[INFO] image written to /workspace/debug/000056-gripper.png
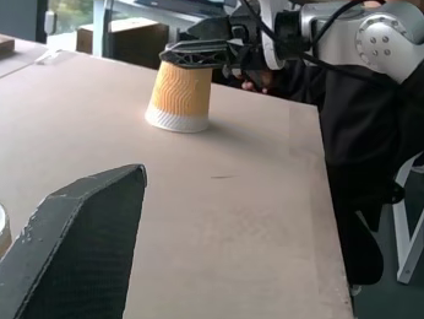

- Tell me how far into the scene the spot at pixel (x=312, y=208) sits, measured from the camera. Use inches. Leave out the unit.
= 16.9
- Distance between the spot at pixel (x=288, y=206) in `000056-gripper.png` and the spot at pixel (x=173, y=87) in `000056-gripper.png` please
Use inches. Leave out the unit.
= 7.2
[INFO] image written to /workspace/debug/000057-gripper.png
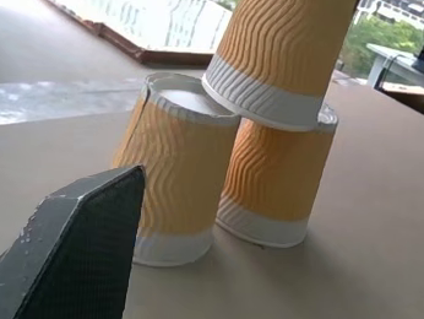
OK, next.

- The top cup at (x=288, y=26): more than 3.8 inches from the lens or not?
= yep
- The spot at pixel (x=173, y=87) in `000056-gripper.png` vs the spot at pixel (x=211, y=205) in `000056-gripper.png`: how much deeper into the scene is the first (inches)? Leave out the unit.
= 4.3
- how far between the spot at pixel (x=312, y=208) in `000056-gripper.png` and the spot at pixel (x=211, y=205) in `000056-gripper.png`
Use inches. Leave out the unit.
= 3.6
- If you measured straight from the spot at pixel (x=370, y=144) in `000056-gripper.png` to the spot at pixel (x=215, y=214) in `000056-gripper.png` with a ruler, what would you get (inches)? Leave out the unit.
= 22.1
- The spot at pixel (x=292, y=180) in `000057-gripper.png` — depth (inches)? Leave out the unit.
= 11.6
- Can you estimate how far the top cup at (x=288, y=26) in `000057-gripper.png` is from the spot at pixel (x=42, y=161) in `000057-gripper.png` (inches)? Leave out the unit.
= 6.8
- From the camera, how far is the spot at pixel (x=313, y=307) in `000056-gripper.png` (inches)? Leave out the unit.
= 12.2
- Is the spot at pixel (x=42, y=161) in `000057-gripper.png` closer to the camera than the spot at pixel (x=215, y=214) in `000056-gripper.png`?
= yep
